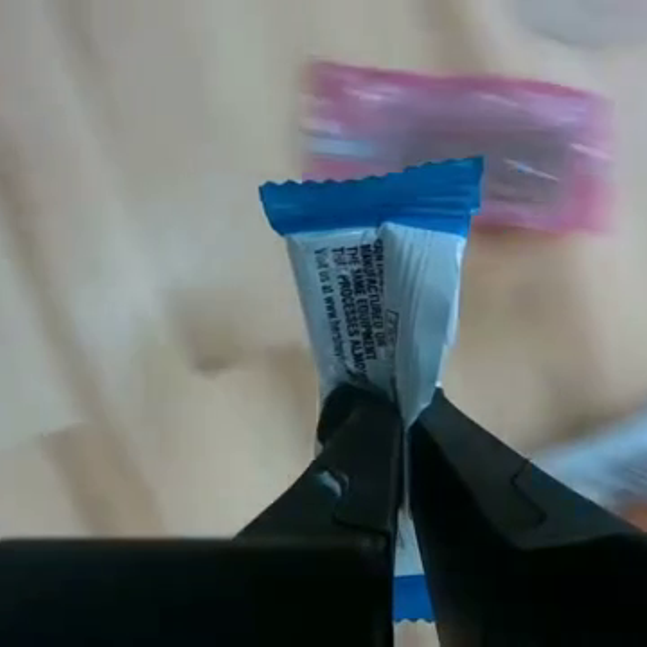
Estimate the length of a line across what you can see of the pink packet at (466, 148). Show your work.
Physical size ≈ 11.6 cm
Edges: (307, 131), (607, 163)
Size in pixels = √((607 - 307)² + (163 - 131)²) = 302 px
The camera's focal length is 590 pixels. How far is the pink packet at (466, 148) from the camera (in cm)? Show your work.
Depth = focal length × physical size / size in pixels = 590 × 11.6 / 302 = 22.7 cm
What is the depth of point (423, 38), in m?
0.21
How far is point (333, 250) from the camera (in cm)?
9.2
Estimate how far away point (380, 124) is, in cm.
21.1
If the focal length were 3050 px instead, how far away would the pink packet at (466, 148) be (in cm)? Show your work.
Depth = focal length × physical size / size in pixels = 3050 × 11.6 / 302 = 117.2 cm
